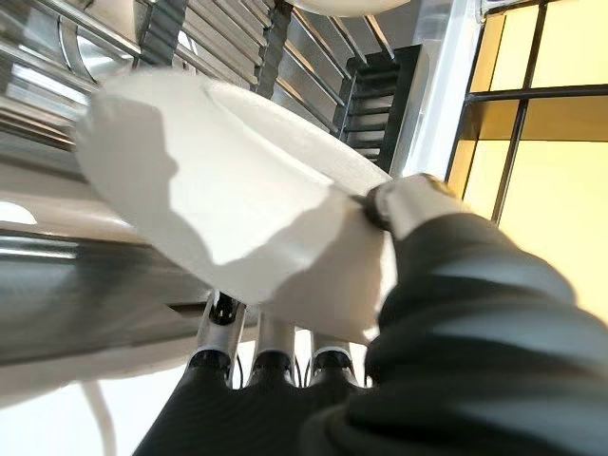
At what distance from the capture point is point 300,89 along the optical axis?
278 millimetres

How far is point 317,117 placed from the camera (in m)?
0.294

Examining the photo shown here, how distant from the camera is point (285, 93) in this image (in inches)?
10.08

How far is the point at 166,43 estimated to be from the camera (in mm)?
171

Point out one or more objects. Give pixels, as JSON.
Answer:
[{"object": "plate", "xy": [228, 199]}]

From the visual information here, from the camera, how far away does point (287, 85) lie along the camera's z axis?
25.0cm
